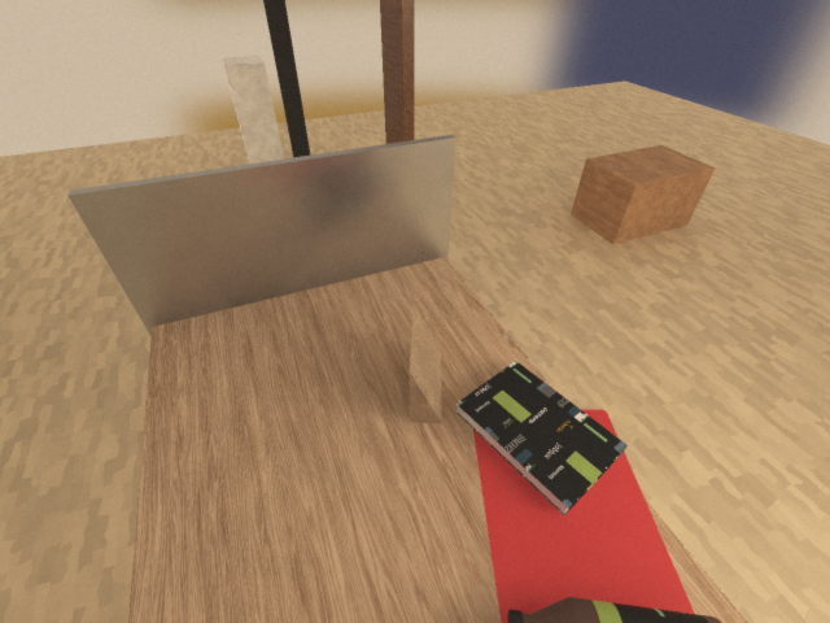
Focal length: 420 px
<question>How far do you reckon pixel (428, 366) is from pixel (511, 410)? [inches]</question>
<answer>6.1 inches.</answer>
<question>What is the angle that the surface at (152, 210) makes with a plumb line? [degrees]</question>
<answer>0°.</answer>
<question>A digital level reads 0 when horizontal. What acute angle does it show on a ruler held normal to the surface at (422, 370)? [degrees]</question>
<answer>22°.</answer>
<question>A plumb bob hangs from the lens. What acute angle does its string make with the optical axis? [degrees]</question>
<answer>48°.</answer>
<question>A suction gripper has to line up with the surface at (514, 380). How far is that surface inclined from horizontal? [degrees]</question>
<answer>0°.</answer>
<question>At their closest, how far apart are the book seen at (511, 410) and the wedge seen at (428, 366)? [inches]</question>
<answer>0.9 inches.</answer>
